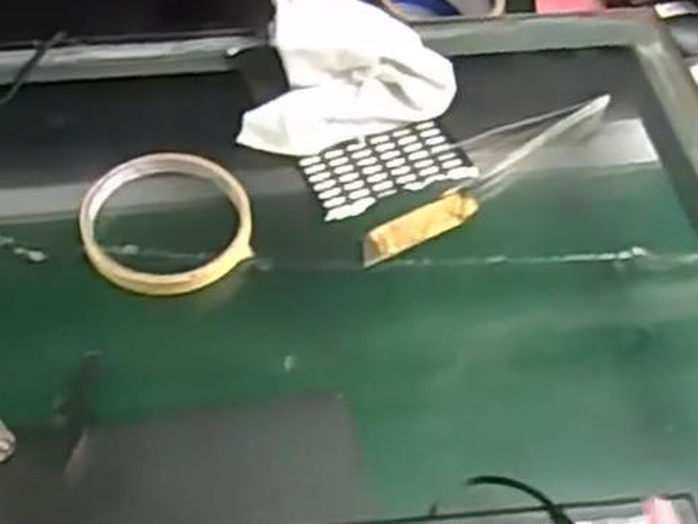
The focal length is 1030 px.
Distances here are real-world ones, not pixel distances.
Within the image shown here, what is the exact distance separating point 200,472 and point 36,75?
244 mm

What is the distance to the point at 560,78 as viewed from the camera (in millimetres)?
634

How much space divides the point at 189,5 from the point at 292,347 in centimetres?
30.0

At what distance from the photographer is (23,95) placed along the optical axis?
57.5 cm

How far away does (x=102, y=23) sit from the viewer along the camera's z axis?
761 millimetres

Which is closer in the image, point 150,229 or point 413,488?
point 150,229

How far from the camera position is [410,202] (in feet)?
1.782

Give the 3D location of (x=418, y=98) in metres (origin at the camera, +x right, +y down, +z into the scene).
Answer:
(0.038, -0.091, 0.567)

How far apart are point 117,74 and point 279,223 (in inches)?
5.93

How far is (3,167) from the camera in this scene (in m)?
0.542

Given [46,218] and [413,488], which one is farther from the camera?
[413,488]

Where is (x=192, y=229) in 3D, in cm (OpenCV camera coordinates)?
(-8.1, -1.7, 52.9)

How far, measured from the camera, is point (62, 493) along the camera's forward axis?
1.705 feet

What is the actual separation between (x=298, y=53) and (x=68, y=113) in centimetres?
13.5

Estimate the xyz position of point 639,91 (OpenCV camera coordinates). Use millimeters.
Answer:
(178, -105, 630)

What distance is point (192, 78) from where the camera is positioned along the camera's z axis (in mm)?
596

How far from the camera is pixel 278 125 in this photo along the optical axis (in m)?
0.558

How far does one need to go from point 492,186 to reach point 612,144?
0.177m

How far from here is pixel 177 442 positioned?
0.547 metres

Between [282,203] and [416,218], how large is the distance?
0.231 feet
